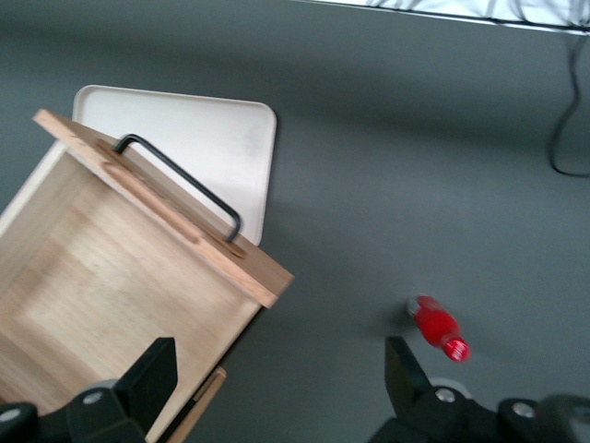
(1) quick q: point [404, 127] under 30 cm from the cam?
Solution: No.
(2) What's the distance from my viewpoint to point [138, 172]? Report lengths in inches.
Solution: Around 14.9 in.
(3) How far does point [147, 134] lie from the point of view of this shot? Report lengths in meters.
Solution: Around 0.651 m.
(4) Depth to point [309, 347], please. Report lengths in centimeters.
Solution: Around 64.0 cm.
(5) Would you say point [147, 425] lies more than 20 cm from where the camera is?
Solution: No.
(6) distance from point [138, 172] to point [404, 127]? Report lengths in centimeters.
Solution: Around 43.3 cm.
